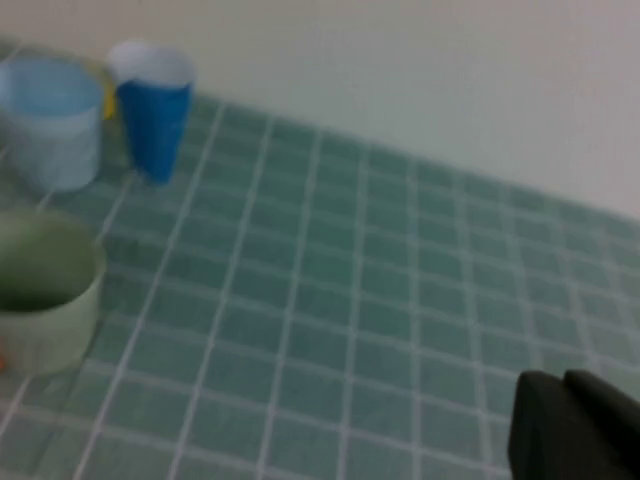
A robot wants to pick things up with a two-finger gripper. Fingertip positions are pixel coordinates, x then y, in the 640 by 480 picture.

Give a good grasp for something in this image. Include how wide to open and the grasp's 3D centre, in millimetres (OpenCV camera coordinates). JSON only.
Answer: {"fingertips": [[103, 74], [198, 125]], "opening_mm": 81, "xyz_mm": [-115, -106, 434]}

